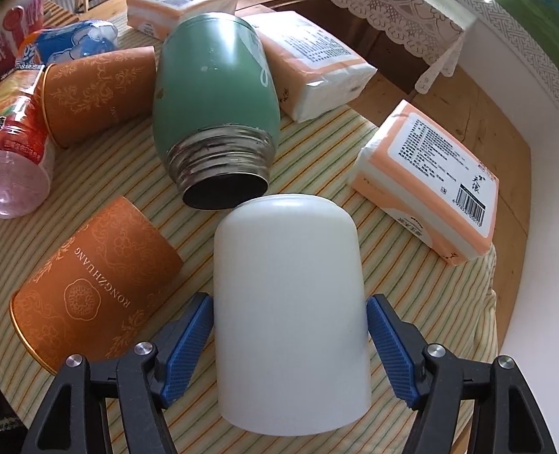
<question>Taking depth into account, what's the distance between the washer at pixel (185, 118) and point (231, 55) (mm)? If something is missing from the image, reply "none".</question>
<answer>none</answer>
